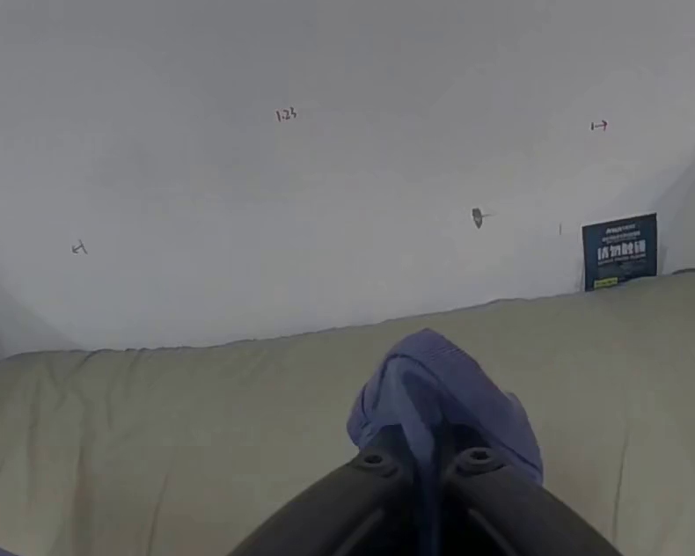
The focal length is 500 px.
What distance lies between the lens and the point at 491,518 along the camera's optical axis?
0.076 metres

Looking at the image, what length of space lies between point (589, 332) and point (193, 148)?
88.4cm

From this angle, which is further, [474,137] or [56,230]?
[56,230]

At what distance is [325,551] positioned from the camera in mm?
71

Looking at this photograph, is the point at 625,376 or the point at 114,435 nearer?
the point at 625,376

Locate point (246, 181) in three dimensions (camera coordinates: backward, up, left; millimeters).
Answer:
(-1034, 199, 216)

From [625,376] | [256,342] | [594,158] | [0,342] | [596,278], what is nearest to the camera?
[625,376]

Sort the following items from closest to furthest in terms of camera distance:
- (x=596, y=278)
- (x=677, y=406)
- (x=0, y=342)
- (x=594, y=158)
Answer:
(x=677, y=406)
(x=594, y=158)
(x=596, y=278)
(x=0, y=342)

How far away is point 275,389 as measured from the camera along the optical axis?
0.968m

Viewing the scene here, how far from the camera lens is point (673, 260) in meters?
0.975

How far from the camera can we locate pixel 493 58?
84.0 centimetres

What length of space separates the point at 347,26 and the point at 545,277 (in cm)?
67.4

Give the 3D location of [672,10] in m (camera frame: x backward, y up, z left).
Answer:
(-0.720, 0.509, -0.614)

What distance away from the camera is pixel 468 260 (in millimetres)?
1048

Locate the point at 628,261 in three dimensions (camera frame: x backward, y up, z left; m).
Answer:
(-0.993, 0.026, -0.624)

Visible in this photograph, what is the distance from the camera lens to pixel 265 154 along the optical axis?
1000 mm

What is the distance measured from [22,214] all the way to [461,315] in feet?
3.786

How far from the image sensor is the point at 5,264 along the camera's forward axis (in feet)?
4.162

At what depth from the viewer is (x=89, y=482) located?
82.0 centimetres

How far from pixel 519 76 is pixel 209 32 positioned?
2.021 feet

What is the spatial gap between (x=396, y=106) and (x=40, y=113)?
2.804 ft

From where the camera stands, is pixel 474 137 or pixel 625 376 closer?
pixel 625 376

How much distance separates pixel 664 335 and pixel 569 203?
34.0cm
